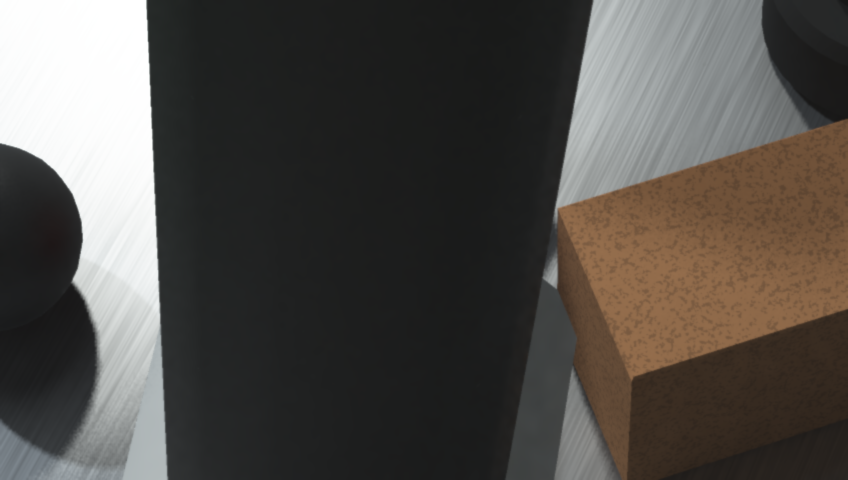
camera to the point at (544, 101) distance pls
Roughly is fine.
~51 cm
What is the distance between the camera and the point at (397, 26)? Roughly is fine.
~47 cm
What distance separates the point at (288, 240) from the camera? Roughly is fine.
~53 cm
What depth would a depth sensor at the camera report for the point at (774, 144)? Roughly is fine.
~83 cm
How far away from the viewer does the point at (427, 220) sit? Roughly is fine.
~52 cm
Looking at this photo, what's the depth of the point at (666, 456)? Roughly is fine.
~84 cm
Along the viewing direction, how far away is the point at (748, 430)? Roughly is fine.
~85 cm
